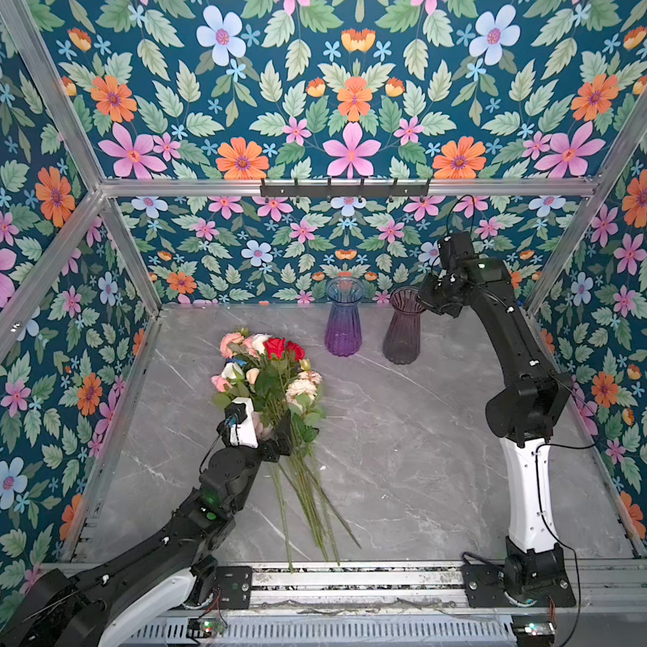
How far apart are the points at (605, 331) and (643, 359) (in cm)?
12.2
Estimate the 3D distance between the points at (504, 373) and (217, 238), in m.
0.801
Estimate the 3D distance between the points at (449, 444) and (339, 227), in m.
0.616
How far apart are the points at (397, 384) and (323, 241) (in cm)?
43.9
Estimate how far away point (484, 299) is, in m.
0.661
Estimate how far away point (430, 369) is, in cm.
107.6
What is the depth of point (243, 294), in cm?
122.5
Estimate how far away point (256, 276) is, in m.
1.177
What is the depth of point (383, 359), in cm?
108.2
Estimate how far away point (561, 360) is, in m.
1.128
